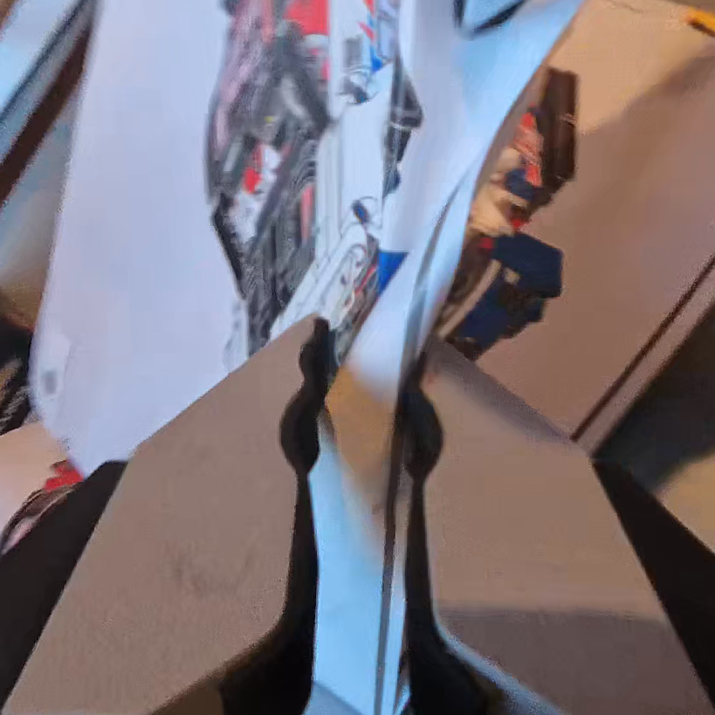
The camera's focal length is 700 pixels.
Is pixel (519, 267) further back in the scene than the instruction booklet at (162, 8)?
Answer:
Yes
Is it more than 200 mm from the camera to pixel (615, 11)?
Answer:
Yes
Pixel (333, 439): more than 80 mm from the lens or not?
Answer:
Yes
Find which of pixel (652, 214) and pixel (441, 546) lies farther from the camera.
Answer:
pixel (652, 214)
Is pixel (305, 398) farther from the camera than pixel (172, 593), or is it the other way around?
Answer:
It's pixel (305, 398).
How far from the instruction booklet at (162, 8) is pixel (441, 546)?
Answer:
Close to 173 mm.
